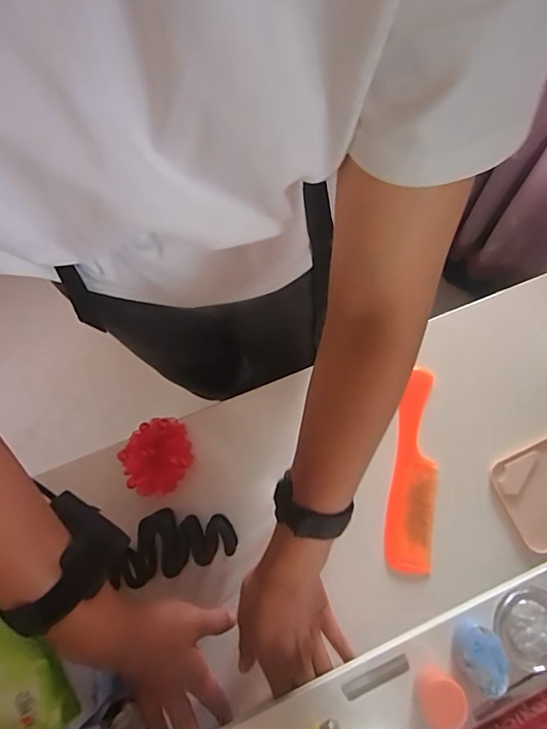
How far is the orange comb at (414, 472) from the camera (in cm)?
49.4
